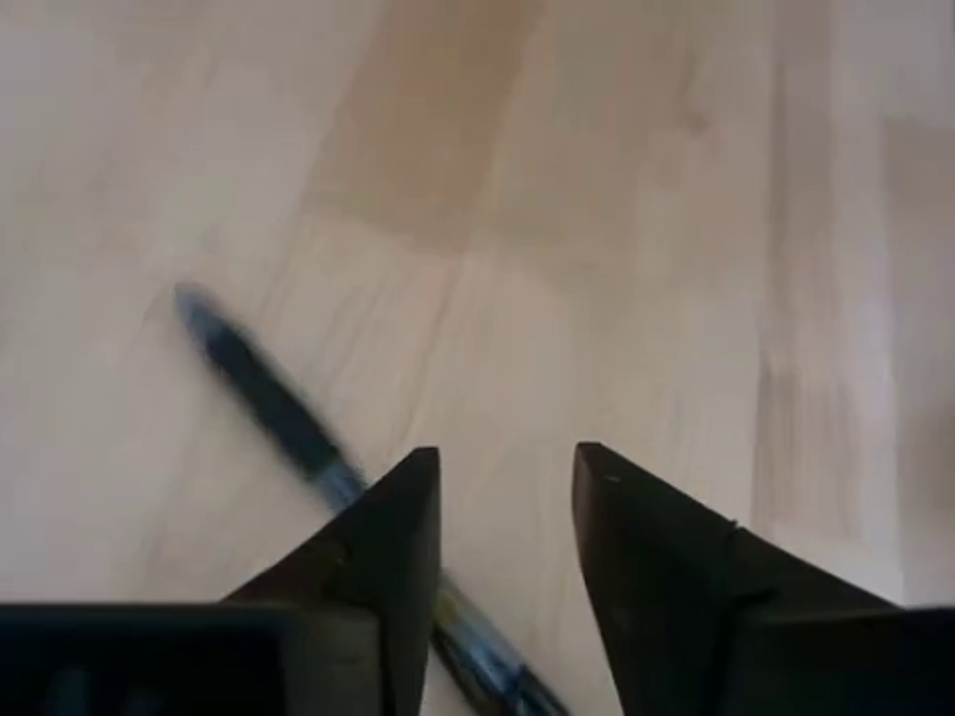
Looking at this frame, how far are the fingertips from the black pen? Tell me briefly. The Euclidean distance from the gripper fingertips to the black pen is 0.057 metres.
